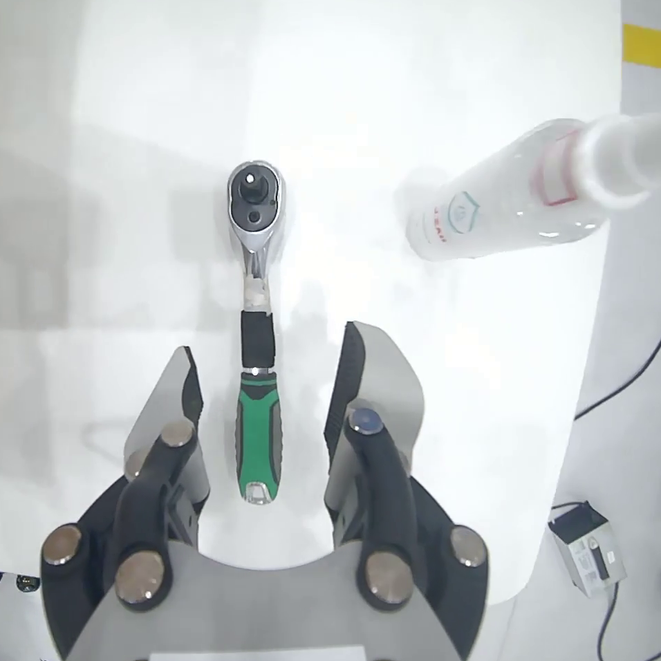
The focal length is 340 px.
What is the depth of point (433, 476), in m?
0.225
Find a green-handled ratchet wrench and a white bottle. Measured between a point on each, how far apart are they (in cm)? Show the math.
Green-handled ratchet wrench: at (254, 182), depth ≈ 17.9 cm
White bottle: at (553, 185), depth ≈ 9.1 cm
Offset across the image ≈ 10.1 cm
Depth offset = 17.9 - 9.1 = 8.8 cm
Straight-line distance = √(offset across the image² + depth offset²) = √(10.1² + 8.8²) = 13.4 cm
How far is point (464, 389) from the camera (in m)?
0.214
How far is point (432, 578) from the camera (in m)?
0.066
